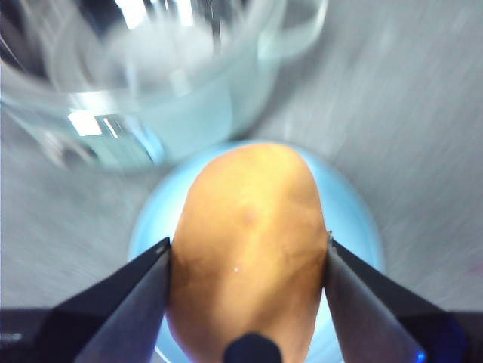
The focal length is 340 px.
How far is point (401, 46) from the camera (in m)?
0.353
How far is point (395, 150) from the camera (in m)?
0.322
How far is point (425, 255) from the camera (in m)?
0.296
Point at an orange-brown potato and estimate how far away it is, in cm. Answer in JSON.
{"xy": [250, 240], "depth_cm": 10.0}
